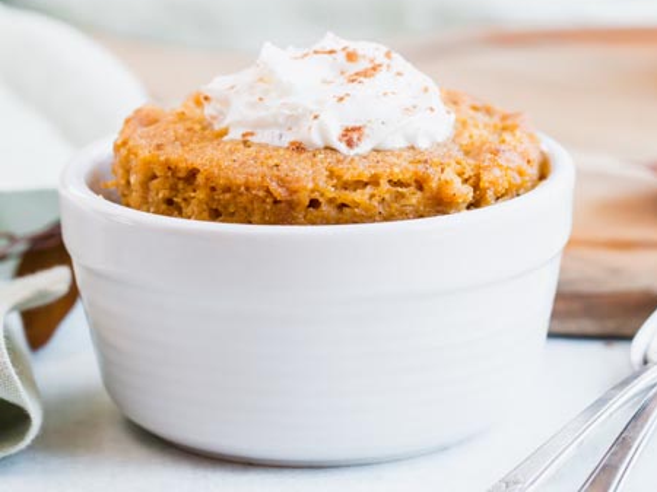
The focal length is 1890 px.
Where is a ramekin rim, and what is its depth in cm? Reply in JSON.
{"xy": [159, 221], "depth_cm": 32.5}
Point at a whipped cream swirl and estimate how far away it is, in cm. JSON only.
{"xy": [329, 98], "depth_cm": 34.5}
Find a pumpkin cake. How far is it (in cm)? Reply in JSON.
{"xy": [326, 174], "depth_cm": 33.0}
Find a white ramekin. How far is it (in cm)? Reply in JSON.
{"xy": [314, 321], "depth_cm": 32.4}
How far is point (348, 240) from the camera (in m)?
0.319
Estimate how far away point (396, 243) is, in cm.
32.2
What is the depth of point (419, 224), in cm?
32.4
